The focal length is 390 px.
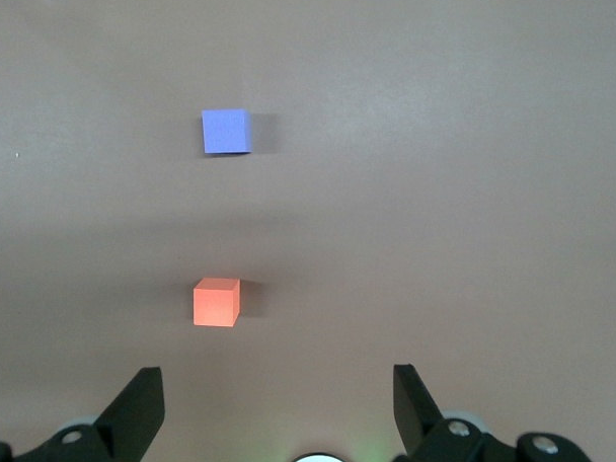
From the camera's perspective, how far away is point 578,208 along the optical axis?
0.63 m

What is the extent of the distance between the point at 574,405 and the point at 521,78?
22.88 inches

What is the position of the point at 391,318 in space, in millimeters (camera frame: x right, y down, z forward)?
(143, 151, 675)

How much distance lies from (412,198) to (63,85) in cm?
57.6

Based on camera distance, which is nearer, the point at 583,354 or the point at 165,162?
the point at 165,162

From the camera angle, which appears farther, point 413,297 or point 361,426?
point 361,426

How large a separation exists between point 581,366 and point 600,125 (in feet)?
1.35

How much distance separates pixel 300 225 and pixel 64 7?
0.48 meters

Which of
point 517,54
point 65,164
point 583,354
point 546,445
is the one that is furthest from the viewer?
point 583,354

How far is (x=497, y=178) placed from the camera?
622 mm

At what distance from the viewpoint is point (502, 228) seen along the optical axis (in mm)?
639

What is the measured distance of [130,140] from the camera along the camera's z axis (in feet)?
2.02

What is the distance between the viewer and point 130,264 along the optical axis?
0.66 m

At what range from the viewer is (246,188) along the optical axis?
0.63 m

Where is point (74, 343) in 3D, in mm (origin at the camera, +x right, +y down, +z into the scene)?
(-419, 203, 694)

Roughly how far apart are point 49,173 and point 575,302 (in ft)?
2.96

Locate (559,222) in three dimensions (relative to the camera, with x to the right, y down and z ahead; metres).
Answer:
(0.409, -0.014, 0.635)

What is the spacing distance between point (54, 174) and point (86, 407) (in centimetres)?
43.1

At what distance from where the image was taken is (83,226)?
2.124 feet

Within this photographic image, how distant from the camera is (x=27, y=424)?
73.0 cm

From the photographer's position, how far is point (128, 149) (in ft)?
2.03

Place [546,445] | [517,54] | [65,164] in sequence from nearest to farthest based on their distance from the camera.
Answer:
[546,445] → [517,54] → [65,164]
